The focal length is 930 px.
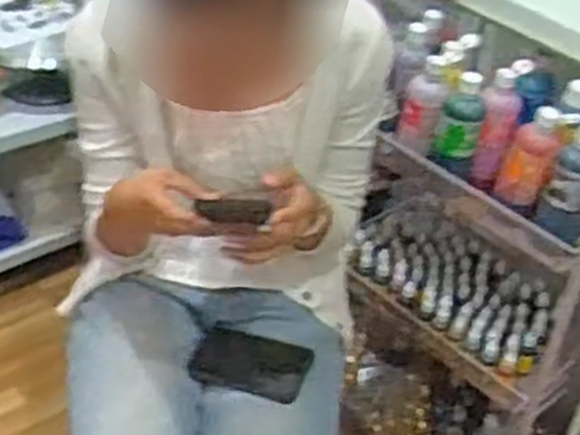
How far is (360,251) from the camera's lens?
1.52m

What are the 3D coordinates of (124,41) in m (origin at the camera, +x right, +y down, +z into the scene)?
(-0.179, -0.192, 1.011)

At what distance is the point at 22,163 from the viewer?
189.5cm

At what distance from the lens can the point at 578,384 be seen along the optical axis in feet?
4.51

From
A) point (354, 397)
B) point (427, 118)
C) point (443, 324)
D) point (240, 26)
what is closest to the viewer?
point (240, 26)

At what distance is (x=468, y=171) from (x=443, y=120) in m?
0.08

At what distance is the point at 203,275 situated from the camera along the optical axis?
44.62 inches

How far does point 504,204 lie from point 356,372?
48.5cm

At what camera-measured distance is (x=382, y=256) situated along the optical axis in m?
1.51

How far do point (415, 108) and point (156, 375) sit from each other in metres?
0.53

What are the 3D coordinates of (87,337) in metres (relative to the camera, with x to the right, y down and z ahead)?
(-0.240, 0.143, 1.101)

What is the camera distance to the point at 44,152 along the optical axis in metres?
1.92

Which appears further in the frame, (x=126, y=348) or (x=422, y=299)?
(x=422, y=299)

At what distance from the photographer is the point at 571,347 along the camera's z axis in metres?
1.40

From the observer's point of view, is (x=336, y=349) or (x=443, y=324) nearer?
(x=336, y=349)

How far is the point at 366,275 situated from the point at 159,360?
51.6 cm

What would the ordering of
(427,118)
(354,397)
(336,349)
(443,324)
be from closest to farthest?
1. (336,349)
2. (427,118)
3. (443,324)
4. (354,397)

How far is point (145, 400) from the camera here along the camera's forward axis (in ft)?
3.36

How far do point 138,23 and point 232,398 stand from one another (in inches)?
17.09

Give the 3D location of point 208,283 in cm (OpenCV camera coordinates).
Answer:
(-9.9, 8.1, 113.1)

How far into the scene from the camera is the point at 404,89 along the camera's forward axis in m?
1.30

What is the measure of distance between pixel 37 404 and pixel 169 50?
923 mm

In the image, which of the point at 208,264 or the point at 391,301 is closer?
the point at 208,264
